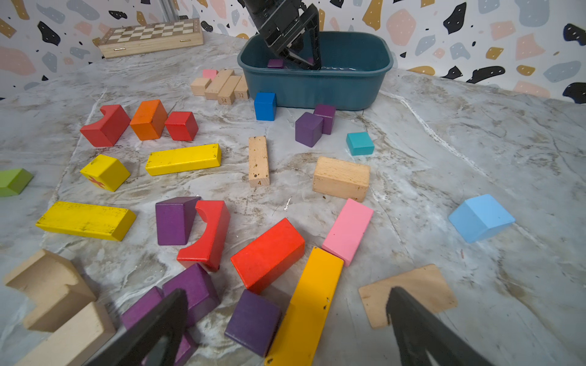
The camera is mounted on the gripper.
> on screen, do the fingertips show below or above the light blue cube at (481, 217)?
Below
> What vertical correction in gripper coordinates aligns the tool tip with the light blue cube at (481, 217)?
Down: 2.3 centimetres
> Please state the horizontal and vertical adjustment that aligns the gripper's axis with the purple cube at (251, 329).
Left: 2.7 centimetres / down: 6.0 centimetres
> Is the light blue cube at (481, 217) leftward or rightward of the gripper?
Right
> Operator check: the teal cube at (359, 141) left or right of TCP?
Right
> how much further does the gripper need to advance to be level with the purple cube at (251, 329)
2.1 centimetres
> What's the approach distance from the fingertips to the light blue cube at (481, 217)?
9.1 centimetres
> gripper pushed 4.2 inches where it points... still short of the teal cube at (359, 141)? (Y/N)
Y
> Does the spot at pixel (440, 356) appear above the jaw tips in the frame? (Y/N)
N
